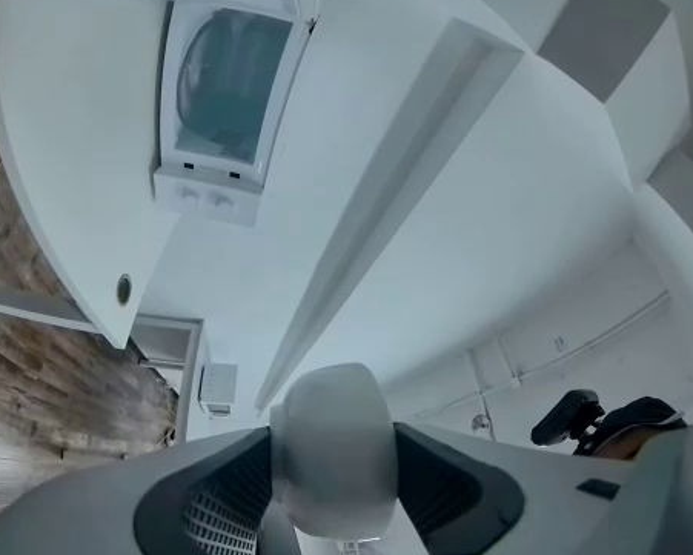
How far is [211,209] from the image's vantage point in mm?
454

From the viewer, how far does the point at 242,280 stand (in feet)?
3.624

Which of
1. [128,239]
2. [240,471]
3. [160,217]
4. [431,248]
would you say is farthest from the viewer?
[431,248]

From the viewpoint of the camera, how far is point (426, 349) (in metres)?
1.817

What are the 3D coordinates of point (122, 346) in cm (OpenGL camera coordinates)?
(-45.2, -12.6, -33.6)

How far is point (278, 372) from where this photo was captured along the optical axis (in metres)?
2.216

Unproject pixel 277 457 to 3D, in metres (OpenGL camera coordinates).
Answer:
(-0.032, -0.082, -0.084)

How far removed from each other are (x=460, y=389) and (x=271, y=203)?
2.184 m

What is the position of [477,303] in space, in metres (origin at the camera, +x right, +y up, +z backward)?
(0.797, -0.144, -1.306)

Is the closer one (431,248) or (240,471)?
(240,471)

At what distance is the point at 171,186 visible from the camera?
398 mm

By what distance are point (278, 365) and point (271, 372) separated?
0.858ft

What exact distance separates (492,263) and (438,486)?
118.2 cm

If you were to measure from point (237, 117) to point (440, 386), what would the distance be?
2.549 m

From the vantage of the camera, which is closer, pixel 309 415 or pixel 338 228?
pixel 309 415

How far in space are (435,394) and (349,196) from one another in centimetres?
220.8

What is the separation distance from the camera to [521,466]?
4.7 centimetres

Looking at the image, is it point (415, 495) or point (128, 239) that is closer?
point (415, 495)

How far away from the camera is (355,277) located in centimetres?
104.9

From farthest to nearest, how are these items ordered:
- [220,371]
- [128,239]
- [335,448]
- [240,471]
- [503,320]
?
[503,320], [220,371], [128,239], [335,448], [240,471]

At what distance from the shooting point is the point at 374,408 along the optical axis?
0.092 m

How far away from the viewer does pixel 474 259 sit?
980 millimetres

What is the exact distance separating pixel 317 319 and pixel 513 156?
1.251 metres
